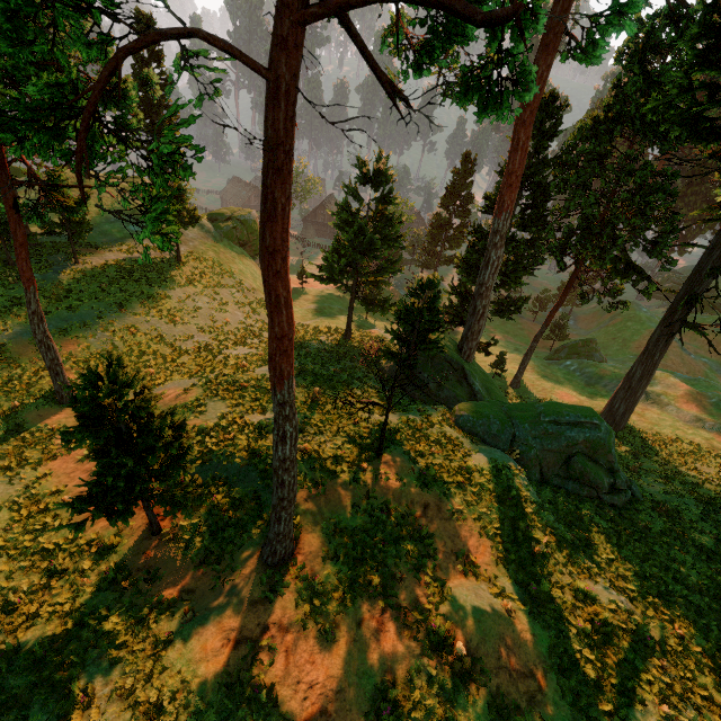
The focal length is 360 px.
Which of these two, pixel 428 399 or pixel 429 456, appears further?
pixel 428 399

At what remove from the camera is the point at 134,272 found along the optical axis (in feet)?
93.0

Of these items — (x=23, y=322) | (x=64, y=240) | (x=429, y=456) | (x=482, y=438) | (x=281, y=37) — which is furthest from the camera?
(x=64, y=240)

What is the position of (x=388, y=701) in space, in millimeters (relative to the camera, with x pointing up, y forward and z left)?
(-7337, 7762, -594)

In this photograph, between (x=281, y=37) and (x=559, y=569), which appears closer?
(x=281, y=37)

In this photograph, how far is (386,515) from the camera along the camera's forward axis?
11.7 m

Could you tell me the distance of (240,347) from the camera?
26453mm

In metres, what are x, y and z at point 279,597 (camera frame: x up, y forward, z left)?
(-6.03, 9.16, 2.05)

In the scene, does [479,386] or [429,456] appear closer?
[429,456]

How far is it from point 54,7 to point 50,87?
140 centimetres

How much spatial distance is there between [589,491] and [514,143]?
67.7 ft

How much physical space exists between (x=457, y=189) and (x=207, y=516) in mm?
57113

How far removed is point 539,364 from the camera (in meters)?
45.4

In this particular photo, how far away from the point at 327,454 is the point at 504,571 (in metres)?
6.87

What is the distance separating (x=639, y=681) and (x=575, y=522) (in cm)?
716

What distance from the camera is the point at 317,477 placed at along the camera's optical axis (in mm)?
12312

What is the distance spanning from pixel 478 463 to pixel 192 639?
452 inches

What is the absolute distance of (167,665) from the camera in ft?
25.1

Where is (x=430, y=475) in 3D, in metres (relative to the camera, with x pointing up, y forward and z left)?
(-4.34, 13.56, -2.65)

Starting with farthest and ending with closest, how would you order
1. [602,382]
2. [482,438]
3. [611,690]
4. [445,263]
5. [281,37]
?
1. [445,263]
2. [602,382]
3. [482,438]
4. [611,690]
5. [281,37]

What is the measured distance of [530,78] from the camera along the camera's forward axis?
5777mm

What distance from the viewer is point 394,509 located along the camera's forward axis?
11.9 m

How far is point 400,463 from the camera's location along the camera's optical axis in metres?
13.8
